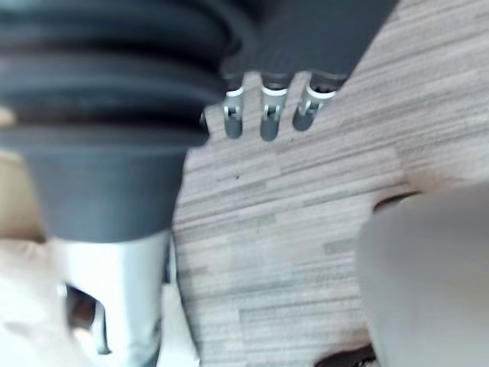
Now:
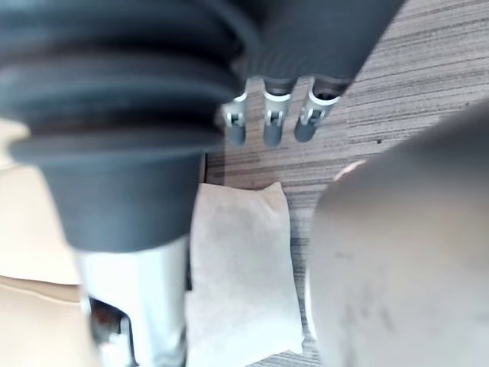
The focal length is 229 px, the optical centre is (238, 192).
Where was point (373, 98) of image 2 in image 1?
hidden
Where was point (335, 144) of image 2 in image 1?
[205, 167]
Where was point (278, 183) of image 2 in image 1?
hidden
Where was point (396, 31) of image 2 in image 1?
hidden
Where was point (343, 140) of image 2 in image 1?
[211, 163]
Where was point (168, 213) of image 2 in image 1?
on the gripper
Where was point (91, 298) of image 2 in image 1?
on the gripper
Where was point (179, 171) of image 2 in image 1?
on the gripper
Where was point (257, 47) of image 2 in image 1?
on the gripper
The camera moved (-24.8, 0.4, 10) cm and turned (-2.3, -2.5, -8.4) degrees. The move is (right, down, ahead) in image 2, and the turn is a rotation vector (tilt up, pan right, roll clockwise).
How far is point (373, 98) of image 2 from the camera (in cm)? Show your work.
Same point in image 1: hidden, so can't triangulate
Estimated depth ≈ 46.9 cm
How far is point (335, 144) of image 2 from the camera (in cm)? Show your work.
Same point in image 1: (205, 167)
Lens distortion: small
Without the rotation = (205, 167) rotated by (2.3, 2.5, 8.4) degrees = (220, 154)
Disparity in x = 220 − 335 = -115 px
Pixels from centre = 220 − 238 = -18 px
Depth = (focal length × move right − pixels from centre × move ahead) ÷ disparity = (229 × (-24.8) − (-18) × 10) ÷ (-115) = (-5679.2 − (-180)) ÷ (-115) = -5499.2 ÷ (-115) = 47.8 cm
